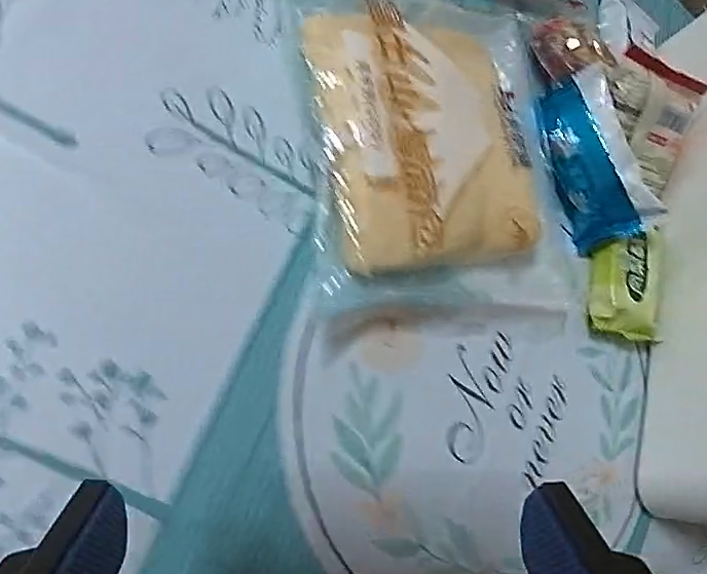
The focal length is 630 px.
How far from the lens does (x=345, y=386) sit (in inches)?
9.06

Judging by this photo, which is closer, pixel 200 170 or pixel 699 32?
pixel 200 170

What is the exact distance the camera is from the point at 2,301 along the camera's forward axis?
18.3 centimetres

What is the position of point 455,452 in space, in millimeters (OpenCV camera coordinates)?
(41, 66, 245)

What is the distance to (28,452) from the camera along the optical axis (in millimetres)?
177

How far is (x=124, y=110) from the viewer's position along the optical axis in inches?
8.47

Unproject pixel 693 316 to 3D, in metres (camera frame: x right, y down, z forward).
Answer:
(0.169, 0.012, 0.282)

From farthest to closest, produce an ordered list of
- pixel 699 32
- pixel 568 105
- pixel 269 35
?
pixel 699 32, pixel 568 105, pixel 269 35

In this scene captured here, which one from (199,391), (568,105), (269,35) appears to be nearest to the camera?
(199,391)

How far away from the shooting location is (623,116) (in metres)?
0.283

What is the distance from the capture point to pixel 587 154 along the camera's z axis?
275 millimetres

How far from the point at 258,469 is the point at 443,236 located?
10.6cm

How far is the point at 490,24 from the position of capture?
0.287m

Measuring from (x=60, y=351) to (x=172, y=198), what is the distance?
2.61 inches

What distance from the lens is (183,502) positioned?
0.642ft

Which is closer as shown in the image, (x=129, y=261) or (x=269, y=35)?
(x=129, y=261)

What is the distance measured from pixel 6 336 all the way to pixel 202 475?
0.080m

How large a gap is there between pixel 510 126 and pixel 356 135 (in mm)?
83

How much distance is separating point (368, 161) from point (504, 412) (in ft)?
0.395

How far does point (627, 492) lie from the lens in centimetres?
28.5

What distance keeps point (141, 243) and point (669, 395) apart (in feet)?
0.817

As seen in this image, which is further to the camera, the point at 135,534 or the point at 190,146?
the point at 190,146

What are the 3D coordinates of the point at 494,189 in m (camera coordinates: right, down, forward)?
(0.057, -0.040, 0.250)
